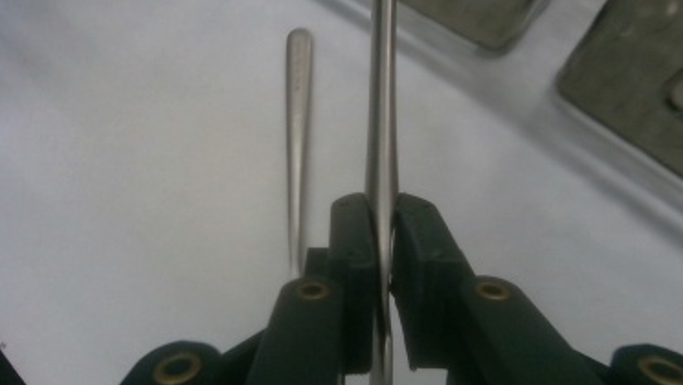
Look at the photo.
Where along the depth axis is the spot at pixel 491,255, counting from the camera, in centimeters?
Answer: 16.6 cm or so.
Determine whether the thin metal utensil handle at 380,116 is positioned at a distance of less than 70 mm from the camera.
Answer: no
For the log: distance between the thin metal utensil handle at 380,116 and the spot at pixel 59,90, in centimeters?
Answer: Roughly 21.2 cm in a straight line.
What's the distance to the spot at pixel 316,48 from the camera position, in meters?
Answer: The spot at pixel 316,48 sits about 0.206 m away.
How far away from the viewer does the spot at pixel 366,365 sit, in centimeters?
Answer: Roughly 7.7 cm from the viewpoint.
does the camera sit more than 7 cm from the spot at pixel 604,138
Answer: yes
